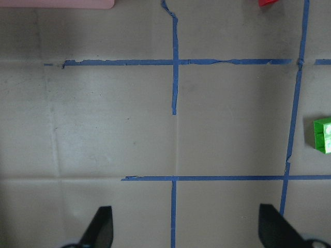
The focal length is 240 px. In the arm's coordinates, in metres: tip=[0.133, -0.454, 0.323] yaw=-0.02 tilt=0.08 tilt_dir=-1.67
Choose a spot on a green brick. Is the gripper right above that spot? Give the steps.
Green brick: pixel (323, 135)
Where the gripper would land: (174, 125)
Error right in the picture ≈ 0.288 m
Error up in the picture ≈ -0.019 m
Picture right, in the arm's axes = (cos(yaw), sin(yaw)) = (cos(-0.02), sin(-0.02)) = (1.000, -0.020)
Picture up, in the arm's axes = (-sin(yaw), cos(yaw)) = (0.020, 1.000)
Move = error right * picture right + error up * picture up = 0.288 * (1.000, -0.020) + (-0.019) * (0.020, 1.000) = (0.288, -0.025) m
Target = tip + move = (0.133, -0.454) + (0.288, -0.025) = (0.421, -0.479) m
Length of the move = sqrt(0.288^2 + (-0.025)^2) = 0.289 m
Lined up (within 0.02 m)? 0.289 >= 0.02, so no
